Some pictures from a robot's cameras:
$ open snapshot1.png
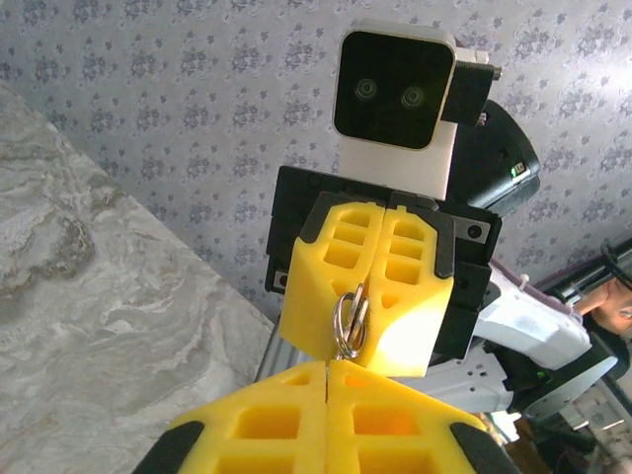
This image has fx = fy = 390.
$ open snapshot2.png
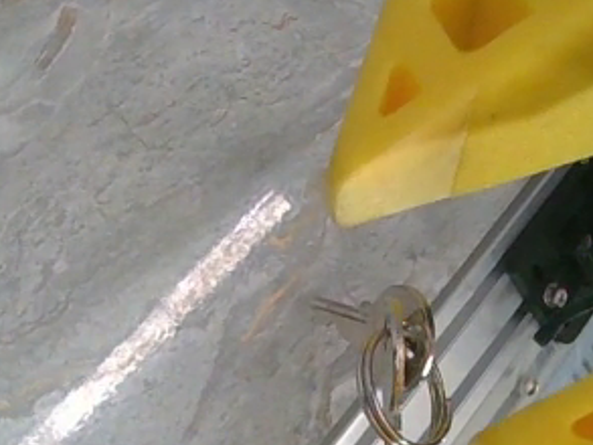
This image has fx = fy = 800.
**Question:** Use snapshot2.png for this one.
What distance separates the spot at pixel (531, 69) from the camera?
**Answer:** 9.2 centimetres or so.

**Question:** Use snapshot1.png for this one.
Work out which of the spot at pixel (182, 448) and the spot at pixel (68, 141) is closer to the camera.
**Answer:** The spot at pixel (182, 448).

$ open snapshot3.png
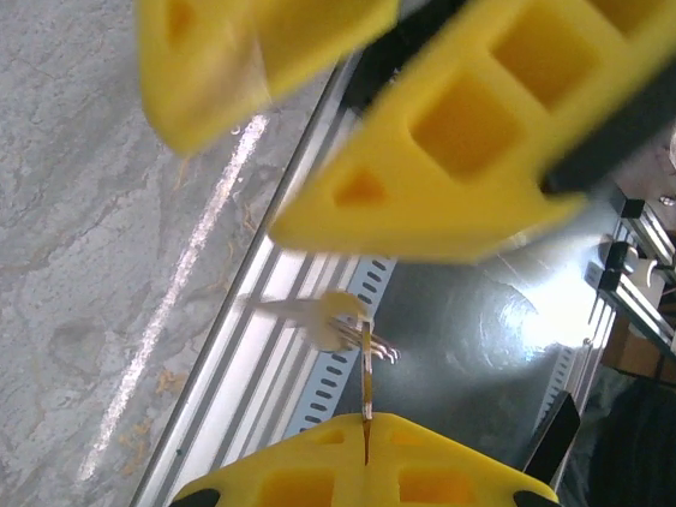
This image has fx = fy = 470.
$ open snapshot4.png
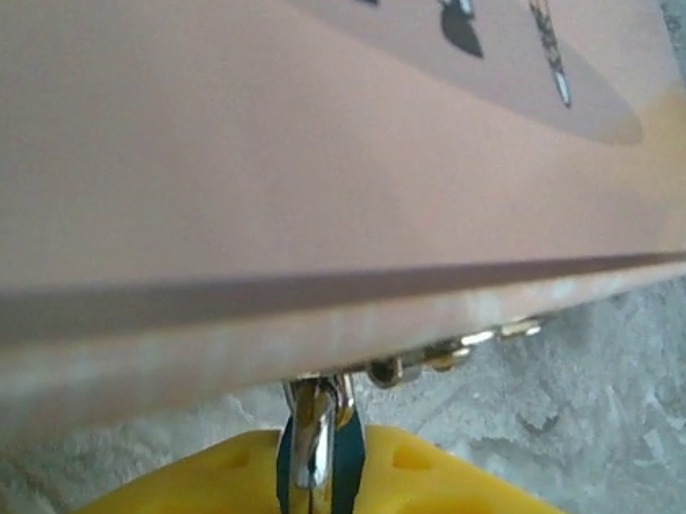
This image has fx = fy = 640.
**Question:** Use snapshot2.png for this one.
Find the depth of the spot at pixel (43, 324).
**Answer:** 28.2 centimetres or so.

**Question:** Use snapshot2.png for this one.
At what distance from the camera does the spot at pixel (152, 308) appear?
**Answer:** I'd estimate 30.3 centimetres.

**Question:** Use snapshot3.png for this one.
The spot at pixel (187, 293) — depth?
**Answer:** 31.4 centimetres from the camera.

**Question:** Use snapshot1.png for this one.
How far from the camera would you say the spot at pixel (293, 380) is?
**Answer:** Roughly 8.1 centimetres.

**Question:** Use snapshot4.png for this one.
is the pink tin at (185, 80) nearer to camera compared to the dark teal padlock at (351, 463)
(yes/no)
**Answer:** Yes.

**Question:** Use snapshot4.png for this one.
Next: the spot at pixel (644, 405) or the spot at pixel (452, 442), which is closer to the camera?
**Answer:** The closer one is the spot at pixel (452, 442).

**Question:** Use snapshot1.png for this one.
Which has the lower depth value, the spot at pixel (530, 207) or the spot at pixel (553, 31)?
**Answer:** the spot at pixel (553, 31)

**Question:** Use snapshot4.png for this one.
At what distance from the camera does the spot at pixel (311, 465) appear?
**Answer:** Roughly 6.9 centimetres.

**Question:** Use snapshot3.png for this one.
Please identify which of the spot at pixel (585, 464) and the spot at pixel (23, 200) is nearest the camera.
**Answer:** Looks like the spot at pixel (23, 200).

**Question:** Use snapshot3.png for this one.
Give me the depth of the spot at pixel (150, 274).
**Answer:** About 29.9 centimetres from the camera.

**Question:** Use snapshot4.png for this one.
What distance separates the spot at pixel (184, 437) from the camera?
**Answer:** Looks like 12.3 centimetres.

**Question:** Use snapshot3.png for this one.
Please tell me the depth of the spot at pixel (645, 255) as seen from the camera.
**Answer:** 71.6 centimetres or so.

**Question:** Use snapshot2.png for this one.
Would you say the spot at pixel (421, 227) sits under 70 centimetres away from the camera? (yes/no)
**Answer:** Yes.

